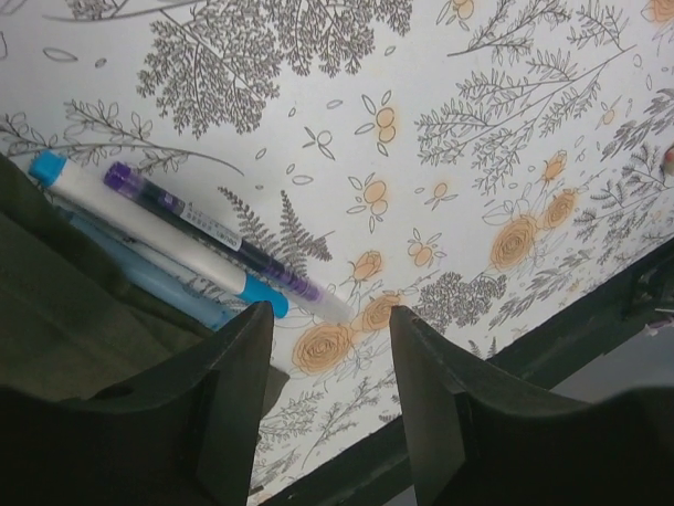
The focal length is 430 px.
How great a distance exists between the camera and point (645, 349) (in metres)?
0.534

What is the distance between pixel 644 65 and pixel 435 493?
0.980 feet

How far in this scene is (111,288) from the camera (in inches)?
6.45

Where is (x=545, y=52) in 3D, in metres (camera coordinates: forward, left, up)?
(0.226, -0.109, 0.105)

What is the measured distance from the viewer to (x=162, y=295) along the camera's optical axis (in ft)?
0.599

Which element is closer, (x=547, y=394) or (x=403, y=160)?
(x=547, y=394)

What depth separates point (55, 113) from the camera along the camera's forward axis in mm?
143

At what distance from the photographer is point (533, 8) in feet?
0.688

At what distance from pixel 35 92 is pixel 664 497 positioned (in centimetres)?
17.5

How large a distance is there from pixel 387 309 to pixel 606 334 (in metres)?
0.312

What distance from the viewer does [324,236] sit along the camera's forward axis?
219 millimetres

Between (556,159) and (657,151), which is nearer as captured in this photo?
(556,159)

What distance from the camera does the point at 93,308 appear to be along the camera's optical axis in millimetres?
154

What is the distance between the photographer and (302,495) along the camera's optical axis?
1.077 feet

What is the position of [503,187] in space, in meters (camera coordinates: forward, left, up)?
(0.262, -0.100, 0.039)

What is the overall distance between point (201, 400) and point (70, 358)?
11.5cm

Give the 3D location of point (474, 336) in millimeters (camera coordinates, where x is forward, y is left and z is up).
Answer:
(330, -105, -64)

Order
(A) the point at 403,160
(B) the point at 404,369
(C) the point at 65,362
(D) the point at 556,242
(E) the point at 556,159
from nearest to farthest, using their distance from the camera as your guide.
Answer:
(B) the point at 404,369
(C) the point at 65,362
(A) the point at 403,160
(E) the point at 556,159
(D) the point at 556,242

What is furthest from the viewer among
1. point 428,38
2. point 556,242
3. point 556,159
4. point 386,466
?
point 386,466

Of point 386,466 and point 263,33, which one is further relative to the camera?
point 386,466

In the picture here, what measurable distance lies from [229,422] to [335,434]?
0.782 ft

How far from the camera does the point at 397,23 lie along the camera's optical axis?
18.2cm

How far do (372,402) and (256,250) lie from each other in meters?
0.169
